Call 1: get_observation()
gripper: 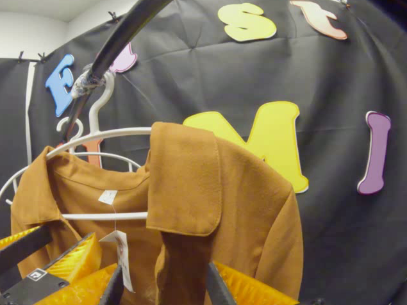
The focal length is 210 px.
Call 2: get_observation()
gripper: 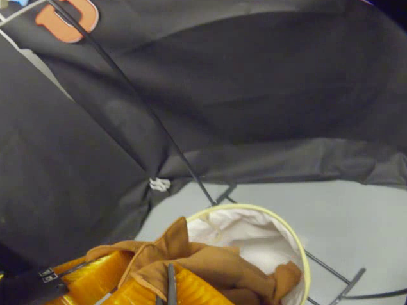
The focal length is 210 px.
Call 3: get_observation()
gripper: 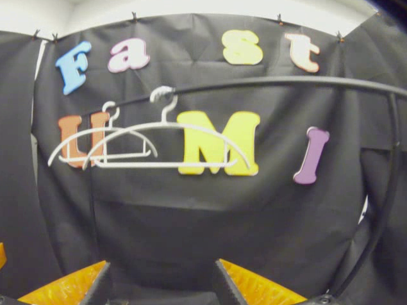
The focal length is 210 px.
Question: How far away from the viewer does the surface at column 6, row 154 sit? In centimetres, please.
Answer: 64.0 cm.

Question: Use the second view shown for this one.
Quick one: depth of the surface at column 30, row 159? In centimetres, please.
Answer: Its depth is about 73.0 cm.

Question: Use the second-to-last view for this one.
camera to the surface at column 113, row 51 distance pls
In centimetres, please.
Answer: 64.4 cm, roughly.

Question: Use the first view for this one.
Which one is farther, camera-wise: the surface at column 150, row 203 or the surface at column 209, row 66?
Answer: I'd go with the surface at column 209, row 66.

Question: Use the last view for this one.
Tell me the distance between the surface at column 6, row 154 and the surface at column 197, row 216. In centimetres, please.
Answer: It comes to 98.4 cm.

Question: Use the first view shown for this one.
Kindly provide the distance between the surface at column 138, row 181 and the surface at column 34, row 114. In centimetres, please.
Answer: That's roughly 109.5 cm.

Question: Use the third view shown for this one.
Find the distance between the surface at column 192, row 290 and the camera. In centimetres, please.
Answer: Its depth is about 92.1 cm.

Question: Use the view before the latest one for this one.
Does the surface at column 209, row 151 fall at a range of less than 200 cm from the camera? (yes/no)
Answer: yes

